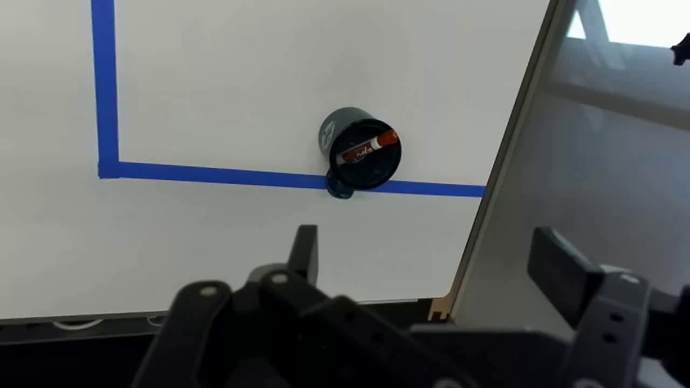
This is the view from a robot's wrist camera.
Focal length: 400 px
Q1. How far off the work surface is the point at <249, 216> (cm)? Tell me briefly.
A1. It's 0.0 cm up.

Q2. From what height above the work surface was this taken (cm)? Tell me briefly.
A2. It's 57.0 cm up.

